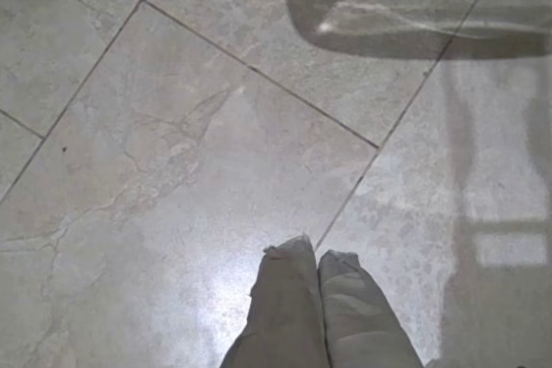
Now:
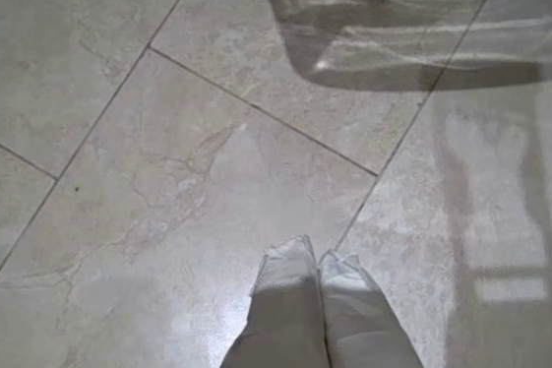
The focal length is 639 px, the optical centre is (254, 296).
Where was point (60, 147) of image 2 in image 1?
[47, 104]
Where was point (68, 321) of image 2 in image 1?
[52, 287]
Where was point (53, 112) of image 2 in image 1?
[40, 66]
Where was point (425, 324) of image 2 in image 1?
[420, 303]
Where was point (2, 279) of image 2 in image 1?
out of view
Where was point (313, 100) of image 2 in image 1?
[315, 65]
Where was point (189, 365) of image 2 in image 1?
[177, 337]
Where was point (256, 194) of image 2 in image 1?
[251, 162]
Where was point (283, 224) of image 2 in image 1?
[279, 195]
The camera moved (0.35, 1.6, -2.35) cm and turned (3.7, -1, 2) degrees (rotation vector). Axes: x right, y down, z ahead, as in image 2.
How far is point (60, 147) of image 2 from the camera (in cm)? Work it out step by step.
In image 1: (47, 104)
Lens distortion: small
Corrected for the turn = (47, 104) rotated by (-3.7, 1, -2) degrees = (57, 156)
Shift in y = 156 - 147 = 9 px, too small to triangulate
Depth by eye ≈ 80.2 cm
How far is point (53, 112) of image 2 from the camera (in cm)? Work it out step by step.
In image 1: (40, 66)
Lens distortion: small
Corrected for the turn = (40, 66) rotated by (-3.7, 1, -2) degrees = (50, 120)
Shift in y = 120 - 112 = 8 px, too small to triangulate
Depth by eye ≈ 80.8 cm
